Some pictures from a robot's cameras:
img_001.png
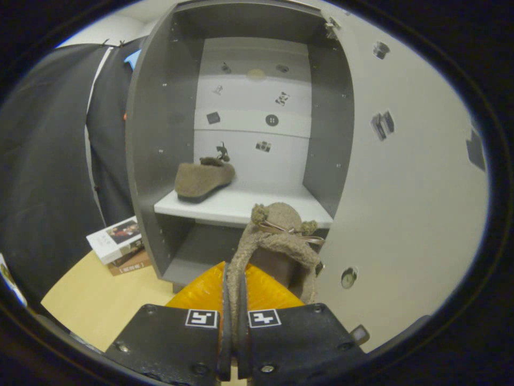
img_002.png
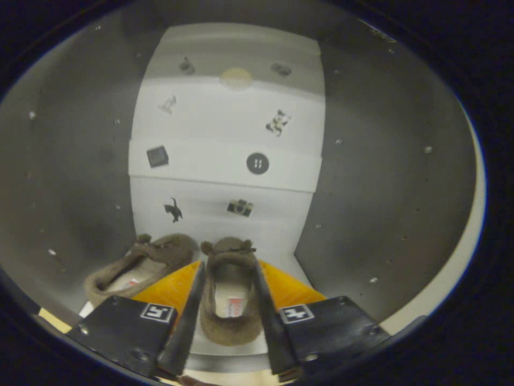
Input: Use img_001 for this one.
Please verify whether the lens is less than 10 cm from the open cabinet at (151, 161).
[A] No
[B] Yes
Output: [A]
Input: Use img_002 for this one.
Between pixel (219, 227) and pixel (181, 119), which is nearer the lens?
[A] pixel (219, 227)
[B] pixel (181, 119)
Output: [B]
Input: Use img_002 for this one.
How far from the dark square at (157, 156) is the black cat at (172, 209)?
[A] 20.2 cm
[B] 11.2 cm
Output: [B]
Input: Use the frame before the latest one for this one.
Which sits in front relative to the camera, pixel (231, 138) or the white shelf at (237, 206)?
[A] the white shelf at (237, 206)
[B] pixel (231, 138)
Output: [A]
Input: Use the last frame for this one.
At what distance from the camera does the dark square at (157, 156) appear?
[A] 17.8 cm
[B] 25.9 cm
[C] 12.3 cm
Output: [B]
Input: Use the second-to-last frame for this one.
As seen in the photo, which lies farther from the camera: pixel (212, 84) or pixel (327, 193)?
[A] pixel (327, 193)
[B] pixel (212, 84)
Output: [B]
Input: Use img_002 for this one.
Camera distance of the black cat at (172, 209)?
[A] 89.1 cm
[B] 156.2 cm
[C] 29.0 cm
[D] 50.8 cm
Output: [C]
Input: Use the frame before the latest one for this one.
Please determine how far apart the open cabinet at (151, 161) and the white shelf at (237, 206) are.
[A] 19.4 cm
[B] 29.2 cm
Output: [A]
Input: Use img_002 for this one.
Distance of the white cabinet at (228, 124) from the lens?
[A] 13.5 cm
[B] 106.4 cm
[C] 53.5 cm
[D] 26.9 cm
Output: [D]
